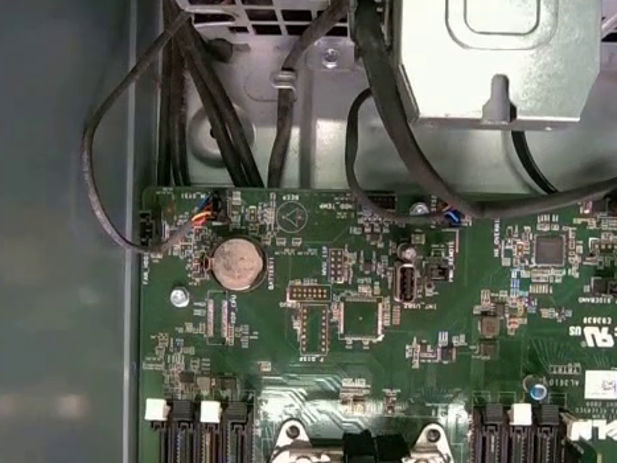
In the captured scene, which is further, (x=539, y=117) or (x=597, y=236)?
(x=597, y=236)

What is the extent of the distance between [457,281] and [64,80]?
0.501 ft

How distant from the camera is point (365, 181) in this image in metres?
0.220

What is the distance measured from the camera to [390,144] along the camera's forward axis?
0.221 meters

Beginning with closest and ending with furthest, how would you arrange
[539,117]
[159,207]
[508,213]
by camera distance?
[539,117], [508,213], [159,207]

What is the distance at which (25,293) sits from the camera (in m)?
0.142

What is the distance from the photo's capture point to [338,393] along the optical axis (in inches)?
8.09

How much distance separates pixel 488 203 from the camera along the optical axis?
19.2cm

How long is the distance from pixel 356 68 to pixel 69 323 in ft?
0.479

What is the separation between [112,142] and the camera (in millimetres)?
193

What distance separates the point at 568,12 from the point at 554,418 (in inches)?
5.34

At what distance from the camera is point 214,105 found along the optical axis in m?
0.219

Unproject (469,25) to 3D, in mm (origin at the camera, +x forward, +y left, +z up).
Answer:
(124, -39, 49)

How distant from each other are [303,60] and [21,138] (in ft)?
0.391

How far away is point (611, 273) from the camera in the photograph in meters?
0.198

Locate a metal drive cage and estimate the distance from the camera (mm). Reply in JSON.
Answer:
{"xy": [501, 20], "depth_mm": 123}

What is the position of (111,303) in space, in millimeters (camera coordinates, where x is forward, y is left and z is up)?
(195, 72, -26)
